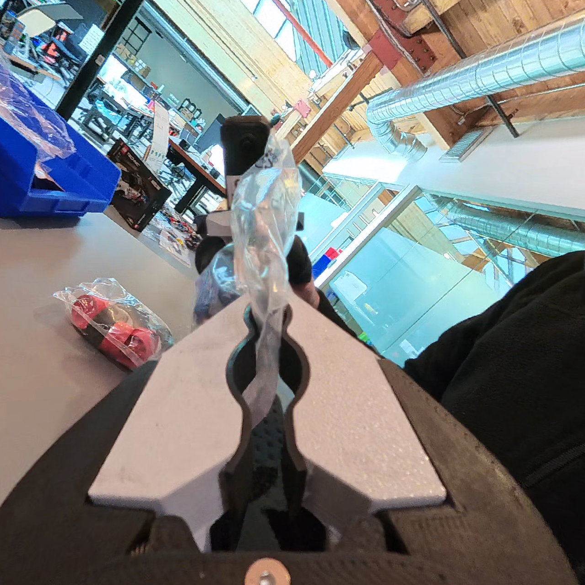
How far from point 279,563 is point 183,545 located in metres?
0.015

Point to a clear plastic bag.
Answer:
(261, 221)

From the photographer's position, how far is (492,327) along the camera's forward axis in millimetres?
438

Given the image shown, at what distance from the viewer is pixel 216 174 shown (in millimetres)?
3062

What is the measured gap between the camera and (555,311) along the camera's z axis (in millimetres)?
371

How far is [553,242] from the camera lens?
328.3 centimetres

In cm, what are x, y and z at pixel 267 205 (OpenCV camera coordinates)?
(-0.9, -2.7, 12.2)

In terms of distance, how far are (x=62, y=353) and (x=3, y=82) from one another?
16.73 inches

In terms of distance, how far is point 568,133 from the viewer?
300.9 centimetres

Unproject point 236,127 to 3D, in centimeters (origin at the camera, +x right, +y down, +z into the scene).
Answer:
(-5.2, -14.1, 33.7)

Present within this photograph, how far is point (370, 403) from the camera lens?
0.266ft

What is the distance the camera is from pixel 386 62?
397.5 centimetres

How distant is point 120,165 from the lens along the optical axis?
1881mm

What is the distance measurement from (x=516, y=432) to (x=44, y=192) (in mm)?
577
